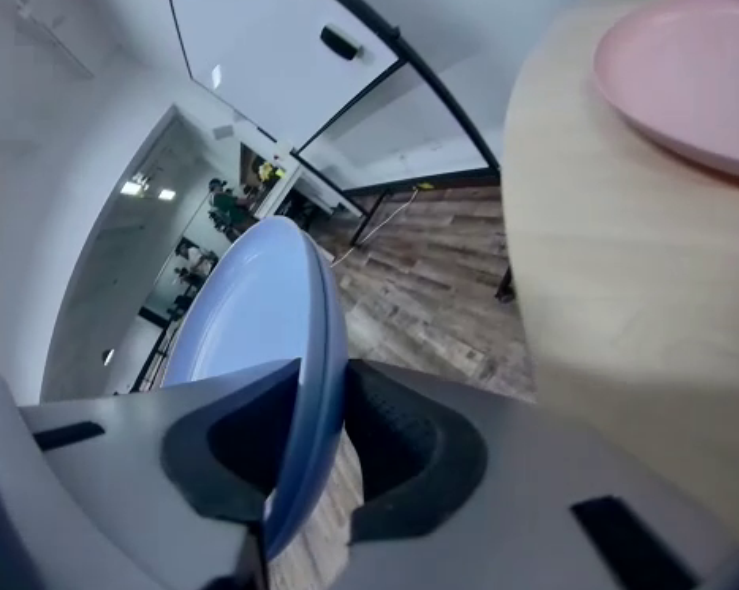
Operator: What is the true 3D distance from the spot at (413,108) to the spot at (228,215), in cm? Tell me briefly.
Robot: The spot at (413,108) and the spot at (228,215) are 308.1 centimeters apart.
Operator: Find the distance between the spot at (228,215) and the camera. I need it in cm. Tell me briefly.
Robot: The camera sees the spot at (228,215) at a depth of 295.3 centimeters.
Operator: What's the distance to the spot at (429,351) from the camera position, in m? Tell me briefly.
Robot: The camera is separated from the spot at (429,351) by 1.040 meters.
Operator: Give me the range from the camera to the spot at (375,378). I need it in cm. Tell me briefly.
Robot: The range from the camera to the spot at (375,378) is 9.5 centimeters.
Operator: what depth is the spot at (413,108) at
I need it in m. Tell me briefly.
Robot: The spot at (413,108) is at a depth of 0.905 meters.
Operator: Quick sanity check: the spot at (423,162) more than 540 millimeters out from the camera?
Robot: Yes.
